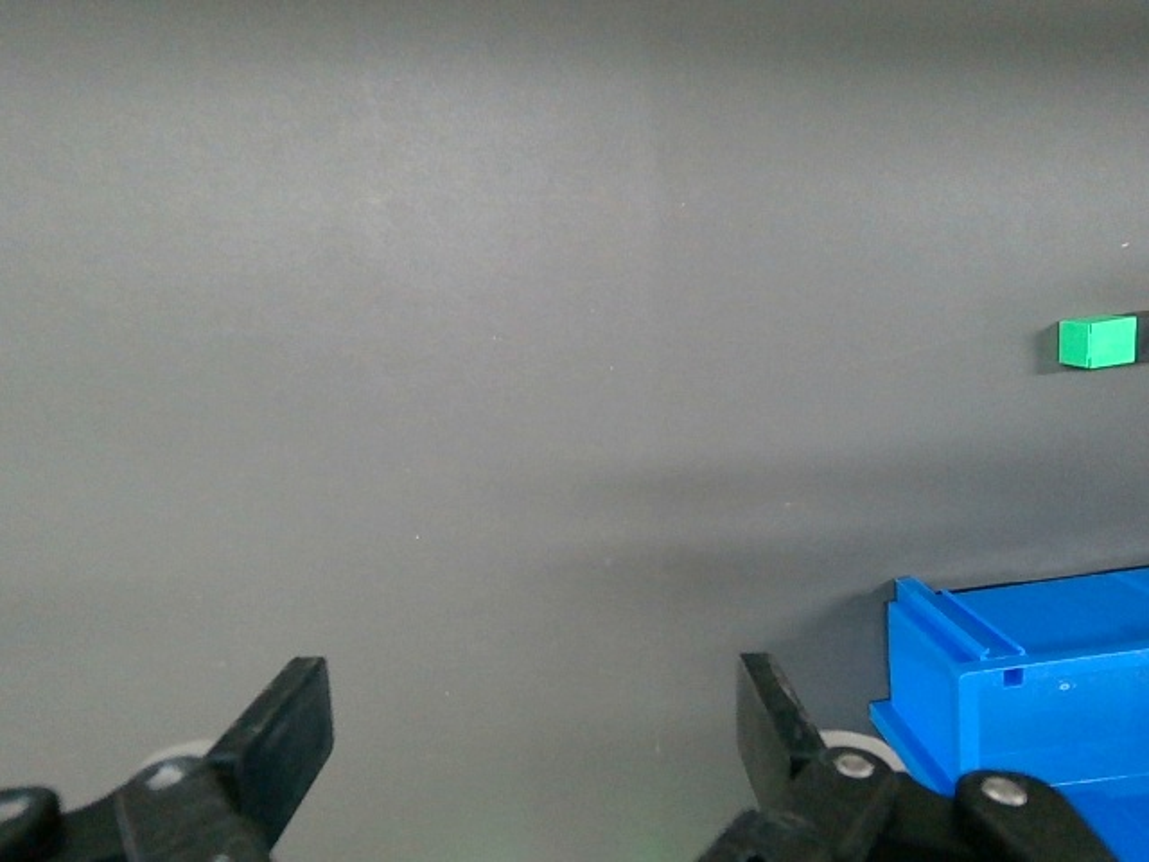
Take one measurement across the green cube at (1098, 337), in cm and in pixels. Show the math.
True size ≈ 3.8 cm
Edge pixels: (1098, 316), (1098, 367)
Size in pixels = 367 − 316 = 51 px
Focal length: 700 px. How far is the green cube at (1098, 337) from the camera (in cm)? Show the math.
Distance from the camera = focal length × true size ÷ size in pixels = 700 × 3.8 ÷ 51 = 52.2 cm
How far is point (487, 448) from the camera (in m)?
0.57
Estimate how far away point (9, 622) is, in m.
0.59
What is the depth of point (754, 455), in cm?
57.2
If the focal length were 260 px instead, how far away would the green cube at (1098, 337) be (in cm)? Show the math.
Distance from the camera = focal length × true size ÷ size in pixels = 260 × 3.8 ÷ 51 = 19.4 cm
